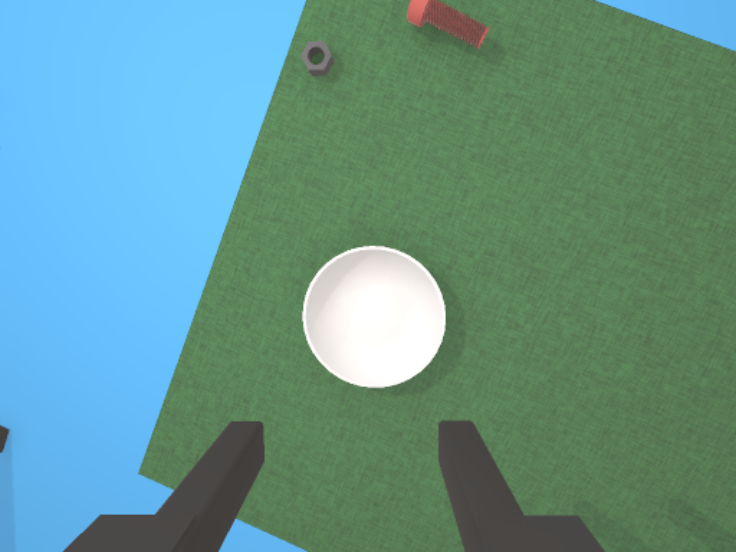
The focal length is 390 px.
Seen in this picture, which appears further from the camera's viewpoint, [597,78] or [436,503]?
[436,503]

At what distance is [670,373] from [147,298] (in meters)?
1.213

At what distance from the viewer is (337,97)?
383 millimetres

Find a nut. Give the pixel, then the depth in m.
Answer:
(314, 51), 0.374 m

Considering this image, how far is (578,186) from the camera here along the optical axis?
37.0cm

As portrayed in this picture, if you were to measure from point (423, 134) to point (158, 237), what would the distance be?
0.994 metres

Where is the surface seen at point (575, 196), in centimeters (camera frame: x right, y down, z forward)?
(19.7, -7.6, 37.1)

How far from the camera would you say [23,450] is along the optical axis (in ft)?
4.037

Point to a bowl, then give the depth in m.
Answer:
[374, 316], 0.395 m

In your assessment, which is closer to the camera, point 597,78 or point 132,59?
point 597,78

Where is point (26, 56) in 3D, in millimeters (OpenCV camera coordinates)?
(-973, -624, 1114)

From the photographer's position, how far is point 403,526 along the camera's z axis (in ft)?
1.367

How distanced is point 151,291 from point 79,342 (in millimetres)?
287

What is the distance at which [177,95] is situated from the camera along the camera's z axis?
42.66 inches

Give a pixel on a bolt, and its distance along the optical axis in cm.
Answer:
(447, 20), 34.6 cm

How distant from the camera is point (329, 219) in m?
0.394

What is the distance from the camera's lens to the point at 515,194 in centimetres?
37.6

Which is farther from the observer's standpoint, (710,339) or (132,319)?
(132,319)

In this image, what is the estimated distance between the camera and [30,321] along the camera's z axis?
1.188 metres

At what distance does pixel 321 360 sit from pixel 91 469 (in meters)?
1.275
